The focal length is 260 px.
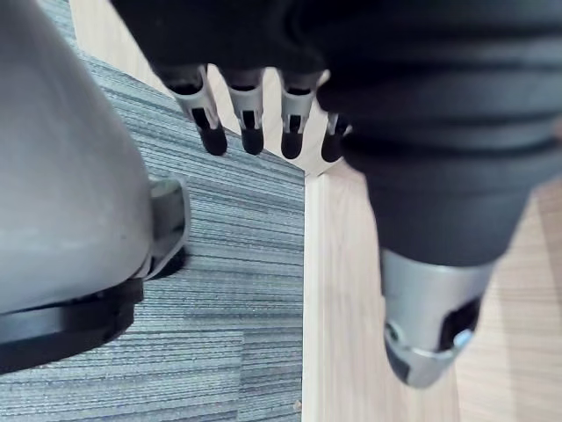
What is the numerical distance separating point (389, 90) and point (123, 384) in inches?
17.66

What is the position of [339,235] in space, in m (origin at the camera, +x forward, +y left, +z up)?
(0.493, -0.096, -0.032)

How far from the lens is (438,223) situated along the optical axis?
0.042 m

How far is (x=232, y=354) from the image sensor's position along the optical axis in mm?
418

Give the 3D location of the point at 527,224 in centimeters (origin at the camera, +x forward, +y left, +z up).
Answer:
(49.1, -44.4, -1.3)

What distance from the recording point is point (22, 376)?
0.980ft

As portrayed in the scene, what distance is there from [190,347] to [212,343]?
0.105 ft

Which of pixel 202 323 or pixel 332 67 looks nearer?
pixel 332 67

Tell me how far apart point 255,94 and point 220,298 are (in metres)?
0.374

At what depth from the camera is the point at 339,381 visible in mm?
425

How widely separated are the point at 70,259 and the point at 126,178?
28 mm

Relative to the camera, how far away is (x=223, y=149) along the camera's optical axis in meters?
0.157

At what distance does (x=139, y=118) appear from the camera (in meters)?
0.434

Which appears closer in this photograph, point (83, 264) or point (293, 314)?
point (83, 264)

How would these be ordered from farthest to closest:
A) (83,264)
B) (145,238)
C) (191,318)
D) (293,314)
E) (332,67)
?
(293,314) > (191,318) > (145,238) > (83,264) > (332,67)

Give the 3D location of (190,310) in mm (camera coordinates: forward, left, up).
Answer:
(404, 148, -141)

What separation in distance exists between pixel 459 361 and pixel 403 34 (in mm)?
687

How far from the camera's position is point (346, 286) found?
47.4cm

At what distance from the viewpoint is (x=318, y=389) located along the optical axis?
42.7 centimetres

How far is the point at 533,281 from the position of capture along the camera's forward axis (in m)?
0.468

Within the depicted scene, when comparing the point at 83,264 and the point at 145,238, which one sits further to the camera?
the point at 145,238

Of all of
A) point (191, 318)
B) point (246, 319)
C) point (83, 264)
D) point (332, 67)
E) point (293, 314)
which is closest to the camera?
point (332, 67)

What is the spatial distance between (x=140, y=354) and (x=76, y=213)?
14.95 inches
